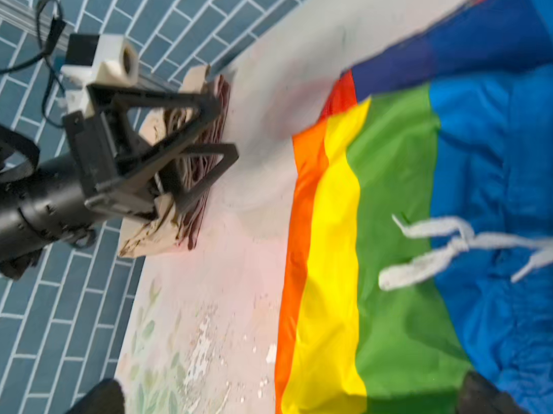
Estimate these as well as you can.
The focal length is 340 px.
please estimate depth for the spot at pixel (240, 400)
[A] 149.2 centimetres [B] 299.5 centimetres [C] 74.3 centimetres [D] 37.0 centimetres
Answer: [D]
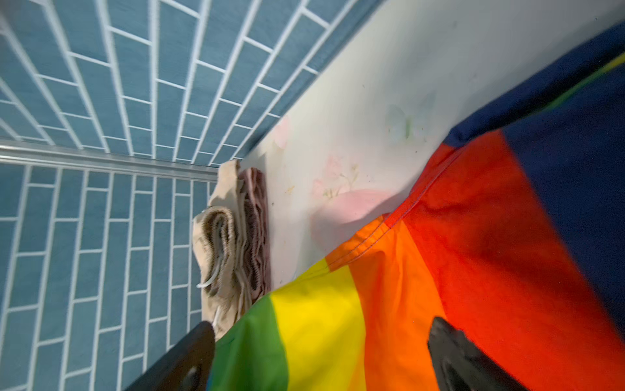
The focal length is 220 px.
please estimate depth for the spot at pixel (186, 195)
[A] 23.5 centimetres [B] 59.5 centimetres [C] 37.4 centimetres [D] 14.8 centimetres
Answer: [B]
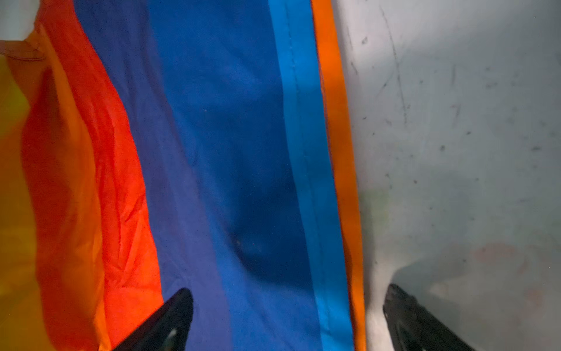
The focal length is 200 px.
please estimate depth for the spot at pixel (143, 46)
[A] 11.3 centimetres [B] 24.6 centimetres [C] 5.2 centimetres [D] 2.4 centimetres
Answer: [A]
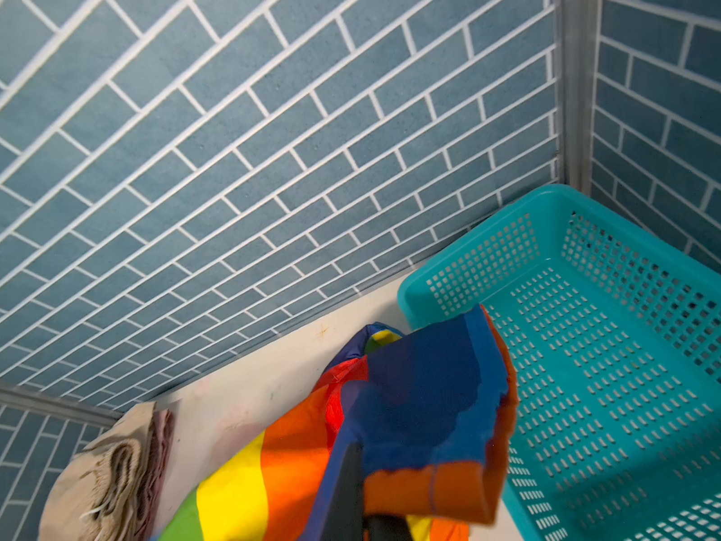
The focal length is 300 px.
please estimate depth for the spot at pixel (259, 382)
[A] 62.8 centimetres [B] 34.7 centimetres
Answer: [A]
